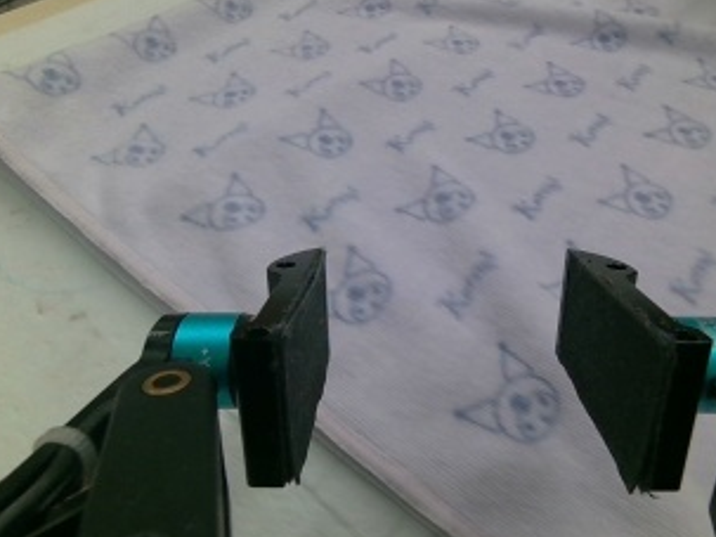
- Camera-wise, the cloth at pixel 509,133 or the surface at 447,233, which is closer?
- the surface at 447,233
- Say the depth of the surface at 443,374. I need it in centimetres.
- 15.8 centimetres
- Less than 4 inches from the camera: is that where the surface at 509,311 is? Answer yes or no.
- no
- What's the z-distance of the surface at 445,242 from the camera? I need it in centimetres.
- 19.1 centimetres
